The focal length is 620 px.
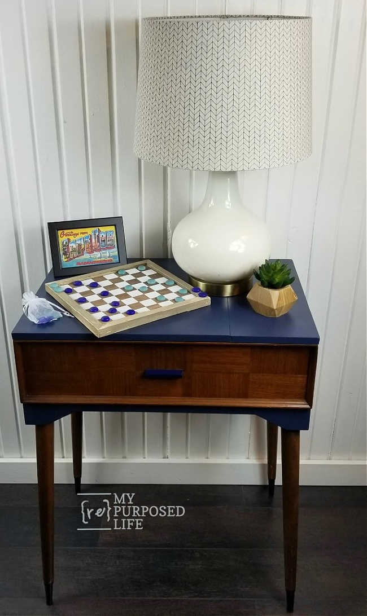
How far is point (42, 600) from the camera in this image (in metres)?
1.57

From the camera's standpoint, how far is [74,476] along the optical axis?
74.2 inches

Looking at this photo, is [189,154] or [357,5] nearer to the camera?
[189,154]

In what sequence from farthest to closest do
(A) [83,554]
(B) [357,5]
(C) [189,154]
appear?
(A) [83,554]
(B) [357,5]
(C) [189,154]

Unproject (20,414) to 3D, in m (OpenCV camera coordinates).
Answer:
(-0.50, 0.33, 1.88)

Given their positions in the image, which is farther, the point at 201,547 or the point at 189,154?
the point at 201,547

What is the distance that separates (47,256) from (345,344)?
2.89ft

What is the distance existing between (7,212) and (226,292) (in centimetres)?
64

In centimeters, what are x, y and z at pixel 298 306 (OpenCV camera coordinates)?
(26, 0, 140)

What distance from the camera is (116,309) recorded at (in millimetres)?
1345

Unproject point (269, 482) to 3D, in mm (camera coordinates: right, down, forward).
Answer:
(266, 537, 1898)

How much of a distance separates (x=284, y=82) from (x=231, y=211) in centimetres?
31

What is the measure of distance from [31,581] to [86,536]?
192mm

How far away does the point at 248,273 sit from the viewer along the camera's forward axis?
141 centimetres

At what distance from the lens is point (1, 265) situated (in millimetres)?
1690

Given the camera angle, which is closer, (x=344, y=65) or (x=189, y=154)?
(x=189, y=154)

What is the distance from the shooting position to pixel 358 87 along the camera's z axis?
1.50 metres

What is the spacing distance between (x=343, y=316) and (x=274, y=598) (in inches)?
30.4

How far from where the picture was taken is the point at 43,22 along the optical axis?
4.75 ft

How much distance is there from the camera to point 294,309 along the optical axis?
1.39 m

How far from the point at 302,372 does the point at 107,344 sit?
420 mm

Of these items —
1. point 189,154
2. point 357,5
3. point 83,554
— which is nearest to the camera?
point 189,154

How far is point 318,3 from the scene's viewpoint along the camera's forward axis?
143 cm
